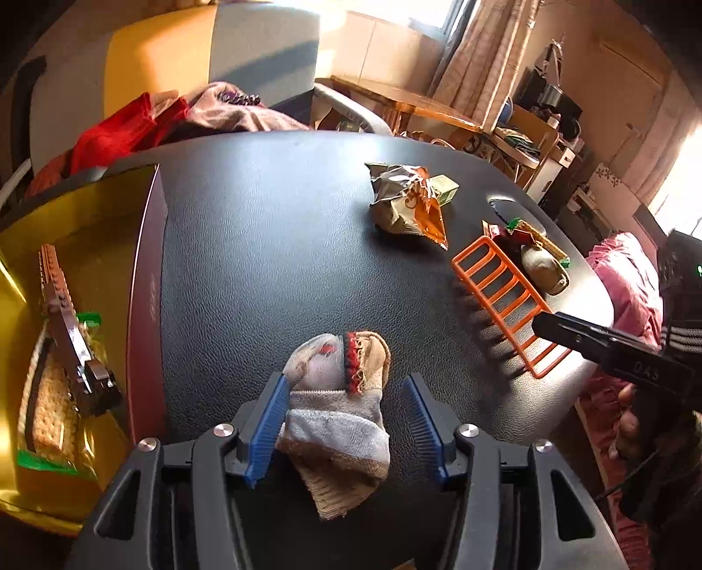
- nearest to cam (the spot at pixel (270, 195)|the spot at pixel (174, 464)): the spot at pixel (174, 464)
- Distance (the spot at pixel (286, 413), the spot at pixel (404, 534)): 10.7 cm
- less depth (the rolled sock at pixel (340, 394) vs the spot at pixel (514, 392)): the rolled sock at pixel (340, 394)
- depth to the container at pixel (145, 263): 13.2 cm
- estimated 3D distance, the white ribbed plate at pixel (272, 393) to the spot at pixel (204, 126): not found
